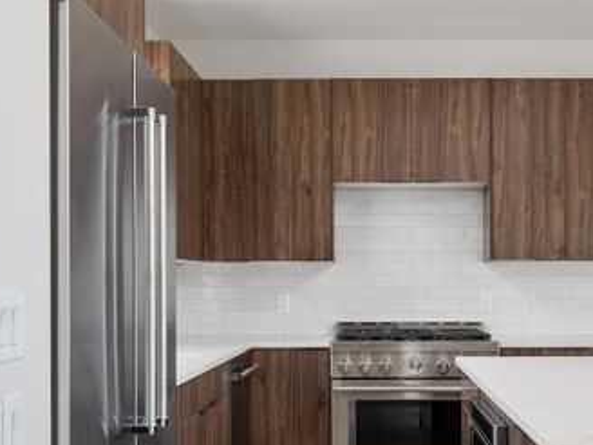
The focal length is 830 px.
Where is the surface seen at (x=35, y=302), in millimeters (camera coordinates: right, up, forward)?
(-492, -159, 1661)

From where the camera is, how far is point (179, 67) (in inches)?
176

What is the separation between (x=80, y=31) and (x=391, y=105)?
124 inches

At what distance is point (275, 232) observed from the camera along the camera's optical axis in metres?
4.92

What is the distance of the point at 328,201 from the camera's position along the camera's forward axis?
4890 mm

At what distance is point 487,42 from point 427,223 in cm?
124

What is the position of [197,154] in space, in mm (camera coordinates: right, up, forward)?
(-539, 378, 4877)

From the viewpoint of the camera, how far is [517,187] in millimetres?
4750

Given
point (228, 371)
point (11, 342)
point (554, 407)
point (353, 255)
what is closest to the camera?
point (11, 342)

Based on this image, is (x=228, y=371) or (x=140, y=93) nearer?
(x=140, y=93)

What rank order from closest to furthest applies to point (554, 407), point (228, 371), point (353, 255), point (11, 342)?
point (11, 342), point (554, 407), point (228, 371), point (353, 255)

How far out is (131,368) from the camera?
2090mm

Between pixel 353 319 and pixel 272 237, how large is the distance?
0.78 meters

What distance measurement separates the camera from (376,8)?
15.5 feet

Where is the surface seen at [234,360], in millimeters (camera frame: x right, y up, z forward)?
(-306, -717, 4290)

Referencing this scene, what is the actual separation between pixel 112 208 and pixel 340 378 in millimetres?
2793

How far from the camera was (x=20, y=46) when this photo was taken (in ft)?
5.28

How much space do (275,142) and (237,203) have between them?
423mm

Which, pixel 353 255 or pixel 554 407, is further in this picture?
pixel 353 255

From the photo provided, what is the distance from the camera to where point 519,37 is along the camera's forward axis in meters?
5.22

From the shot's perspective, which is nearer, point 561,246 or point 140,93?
point 140,93

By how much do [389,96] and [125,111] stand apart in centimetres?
294

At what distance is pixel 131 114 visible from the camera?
2133mm
